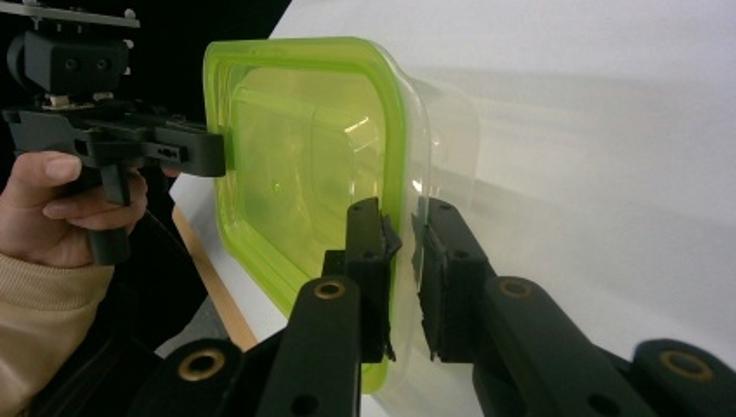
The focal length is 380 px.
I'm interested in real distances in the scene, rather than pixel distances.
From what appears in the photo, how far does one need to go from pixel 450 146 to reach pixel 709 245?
105 millimetres

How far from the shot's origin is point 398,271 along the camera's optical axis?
96 mm

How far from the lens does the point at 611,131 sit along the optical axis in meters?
0.141

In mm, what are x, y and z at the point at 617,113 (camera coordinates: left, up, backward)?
(-95, 36, -142)

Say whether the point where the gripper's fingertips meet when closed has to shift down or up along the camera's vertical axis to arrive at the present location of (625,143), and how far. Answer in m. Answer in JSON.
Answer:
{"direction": "up", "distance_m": 0.030}

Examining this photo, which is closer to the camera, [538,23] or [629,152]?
[629,152]

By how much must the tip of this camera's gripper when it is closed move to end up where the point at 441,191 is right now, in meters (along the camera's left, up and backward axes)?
(-0.026, 0.014, -0.065)

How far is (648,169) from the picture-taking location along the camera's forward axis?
12.8 centimetres

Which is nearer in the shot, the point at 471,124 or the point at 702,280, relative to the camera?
the point at 702,280

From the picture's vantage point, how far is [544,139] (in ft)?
0.516

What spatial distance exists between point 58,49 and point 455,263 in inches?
9.61

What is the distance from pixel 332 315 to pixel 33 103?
10.15 inches

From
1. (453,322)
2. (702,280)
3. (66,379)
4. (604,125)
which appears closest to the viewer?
(453,322)

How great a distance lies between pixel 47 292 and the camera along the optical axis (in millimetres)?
258

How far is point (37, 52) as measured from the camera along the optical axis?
202 millimetres

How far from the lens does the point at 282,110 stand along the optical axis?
0.580ft

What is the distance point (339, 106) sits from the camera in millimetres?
154

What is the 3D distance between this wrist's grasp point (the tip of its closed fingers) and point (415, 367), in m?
0.074

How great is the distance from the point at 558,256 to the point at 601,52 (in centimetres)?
8.9

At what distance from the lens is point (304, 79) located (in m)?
0.165

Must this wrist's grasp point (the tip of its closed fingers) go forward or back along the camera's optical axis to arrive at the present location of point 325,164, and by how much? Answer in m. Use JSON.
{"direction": "forward", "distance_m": 0.058}

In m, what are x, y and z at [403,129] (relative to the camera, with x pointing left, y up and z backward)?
(-0.008, 0.018, -0.087)

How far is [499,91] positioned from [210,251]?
251 mm

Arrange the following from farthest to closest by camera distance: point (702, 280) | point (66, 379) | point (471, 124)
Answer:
point (66, 379)
point (471, 124)
point (702, 280)

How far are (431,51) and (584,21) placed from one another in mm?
85

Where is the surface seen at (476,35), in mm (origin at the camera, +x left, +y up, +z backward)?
(-60, 96, -208)

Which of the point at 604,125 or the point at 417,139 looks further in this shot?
the point at 604,125
